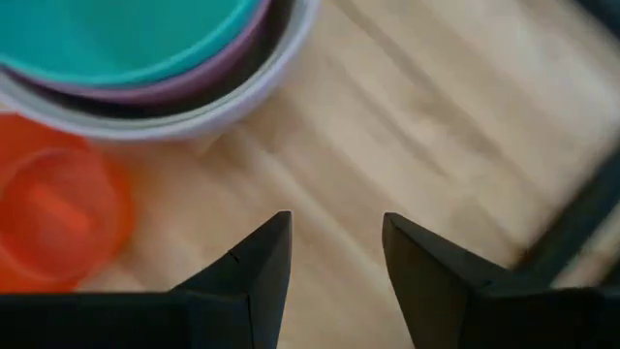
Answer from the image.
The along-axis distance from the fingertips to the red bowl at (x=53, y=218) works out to 4 inches.
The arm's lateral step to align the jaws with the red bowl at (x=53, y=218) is 8 inches left.
